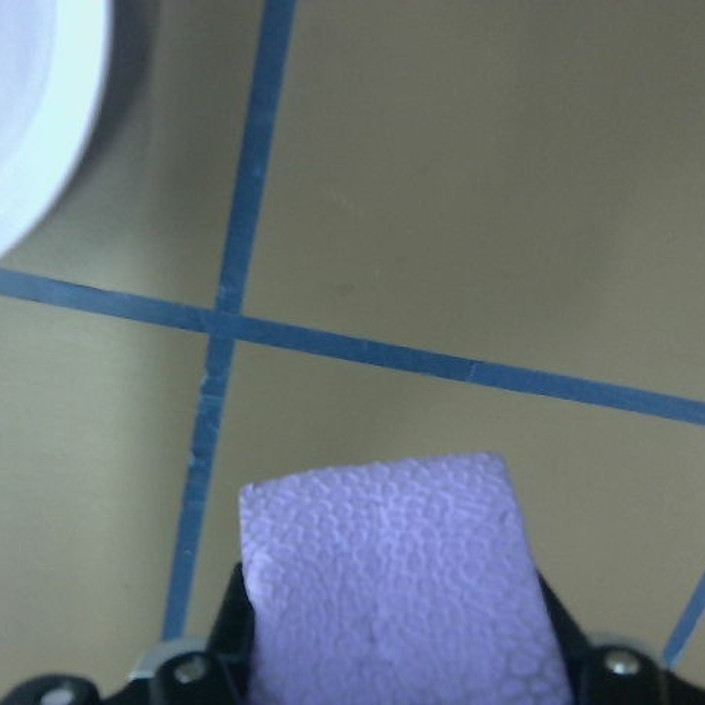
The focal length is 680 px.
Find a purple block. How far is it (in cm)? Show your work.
Pixel: (391, 573)
Edge pixels: (249, 593), (536, 578)
Span in pixels = √((536 − 249)² + (593 − 578)²) = 287 px
True span ≈ 5.3 cm
Depth = focal length × true span ÷ span in pixels = 680 × 5.3 ÷ 287 = 12.6 cm
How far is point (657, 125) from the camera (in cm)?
23.4
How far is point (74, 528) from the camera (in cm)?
28.6
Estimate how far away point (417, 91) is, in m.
0.226
